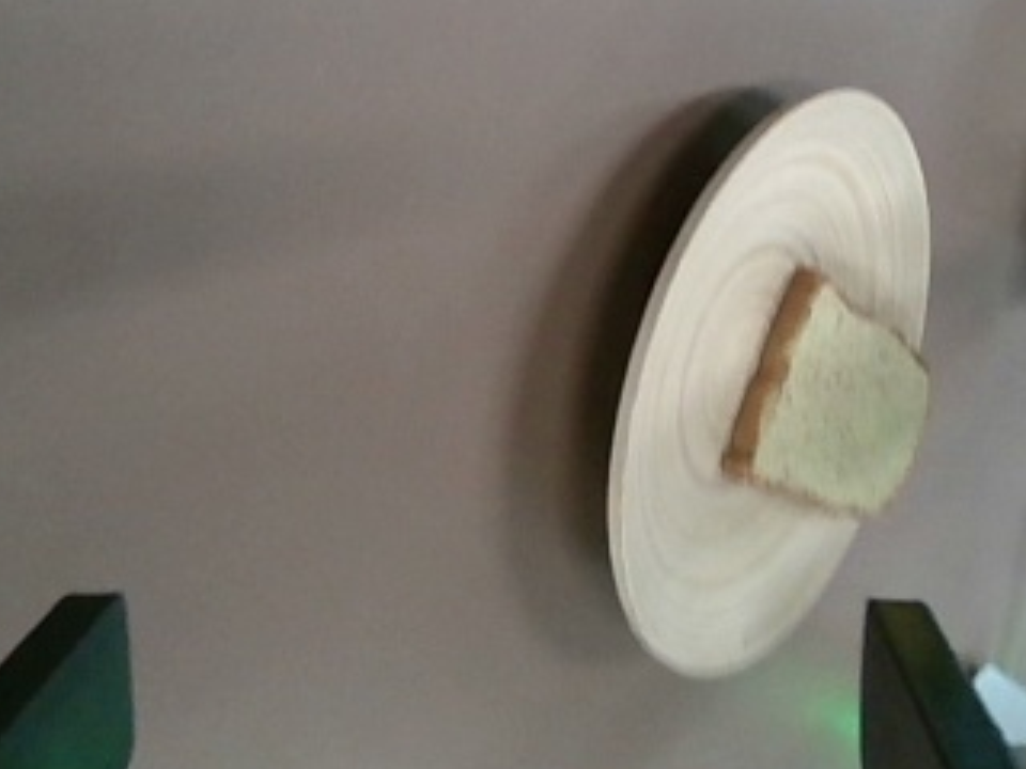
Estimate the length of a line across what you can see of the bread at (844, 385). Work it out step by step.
Real size ≈ 10.5 cm
Edge pixels: (801, 501), (868, 321)
Size in the image = sqrt((868 - 801)^2 + (501 - 321)^2) = 192 px
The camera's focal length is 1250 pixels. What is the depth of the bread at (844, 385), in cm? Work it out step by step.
Depth = focal length * real size / size in the image = 1250 * 10.5 / 192 = 68.4 cm
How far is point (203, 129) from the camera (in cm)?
37.3
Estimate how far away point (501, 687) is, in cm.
55.8
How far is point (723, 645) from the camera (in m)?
0.656
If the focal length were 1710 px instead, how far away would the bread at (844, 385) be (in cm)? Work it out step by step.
Depth = focal length * real size / size in the image = 1710 * 10.5 / 192 = 93.5 cm
